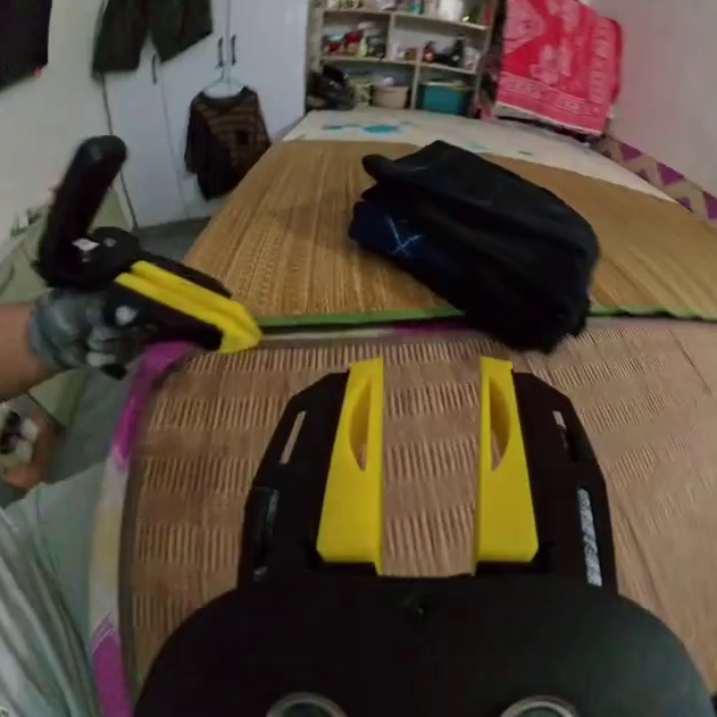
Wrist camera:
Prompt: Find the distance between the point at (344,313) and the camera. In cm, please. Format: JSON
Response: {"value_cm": 43.5}

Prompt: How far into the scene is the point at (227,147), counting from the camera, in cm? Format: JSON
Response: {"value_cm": 187.8}

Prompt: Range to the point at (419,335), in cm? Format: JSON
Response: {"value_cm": 41.0}

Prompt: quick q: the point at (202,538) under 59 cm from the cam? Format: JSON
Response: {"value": true}

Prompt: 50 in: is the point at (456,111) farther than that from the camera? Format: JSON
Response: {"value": true}

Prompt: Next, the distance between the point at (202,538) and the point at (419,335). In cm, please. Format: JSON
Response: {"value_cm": 33.0}

